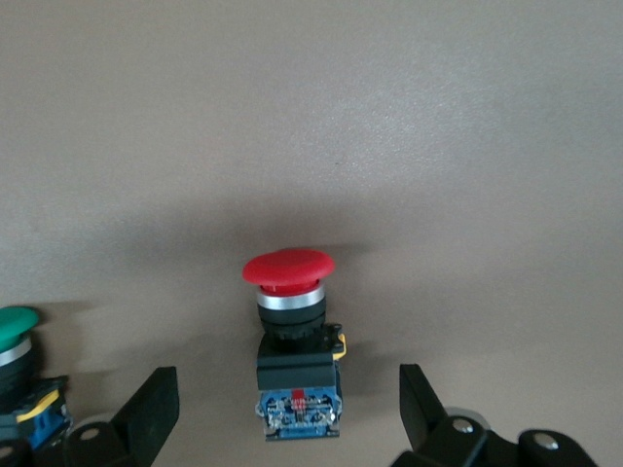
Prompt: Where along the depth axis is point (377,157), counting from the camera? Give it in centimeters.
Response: 17.0 cm

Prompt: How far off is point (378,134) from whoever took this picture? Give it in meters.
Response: 0.168 m

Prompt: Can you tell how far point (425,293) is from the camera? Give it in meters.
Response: 0.179 m

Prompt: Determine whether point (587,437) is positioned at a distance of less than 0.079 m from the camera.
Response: No

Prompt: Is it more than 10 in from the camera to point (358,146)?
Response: No

